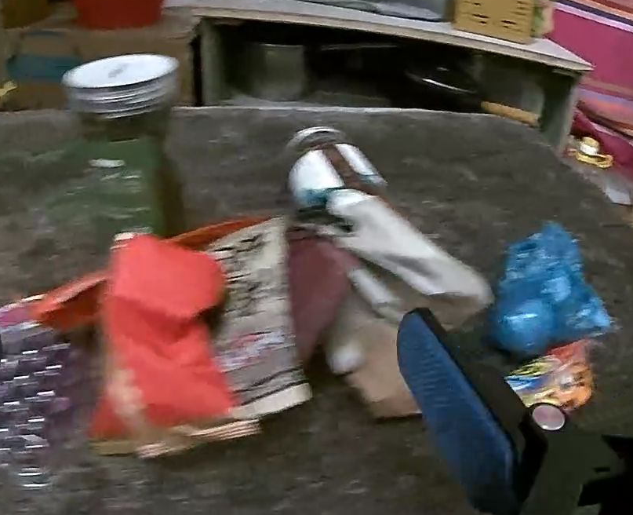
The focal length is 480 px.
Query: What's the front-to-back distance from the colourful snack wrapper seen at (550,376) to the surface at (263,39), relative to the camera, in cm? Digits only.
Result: 66.2
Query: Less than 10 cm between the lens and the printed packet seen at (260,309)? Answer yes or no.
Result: No.
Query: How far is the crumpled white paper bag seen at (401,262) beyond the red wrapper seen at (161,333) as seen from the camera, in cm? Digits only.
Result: 4.3
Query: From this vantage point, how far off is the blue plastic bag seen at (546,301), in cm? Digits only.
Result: 25.1
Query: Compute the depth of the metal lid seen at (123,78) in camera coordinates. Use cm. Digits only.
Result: 21.8
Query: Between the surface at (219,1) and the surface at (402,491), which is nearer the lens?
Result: surface at (402,491)
